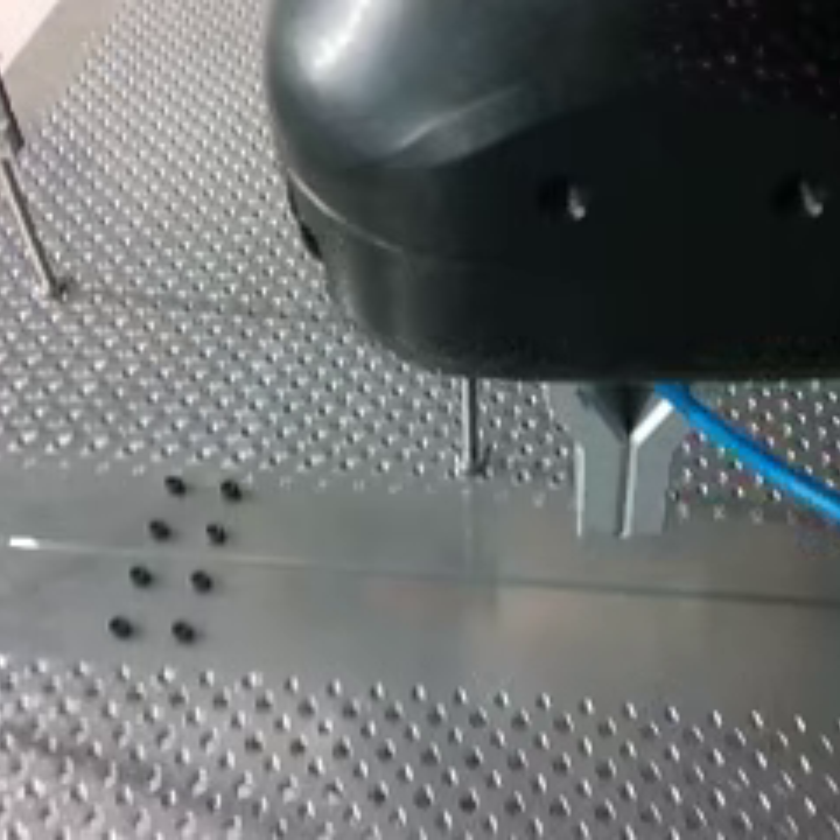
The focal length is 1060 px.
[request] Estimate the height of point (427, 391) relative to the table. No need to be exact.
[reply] 0 cm
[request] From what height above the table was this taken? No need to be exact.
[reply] 46 cm
